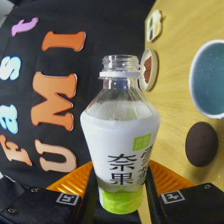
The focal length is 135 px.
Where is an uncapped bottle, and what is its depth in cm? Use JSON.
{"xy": [120, 131], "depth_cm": 7.7}
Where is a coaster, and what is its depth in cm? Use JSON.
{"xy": [201, 144], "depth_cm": 18.3}
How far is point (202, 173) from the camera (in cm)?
16.1
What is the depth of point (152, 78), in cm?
47.3
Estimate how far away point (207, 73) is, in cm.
10.6
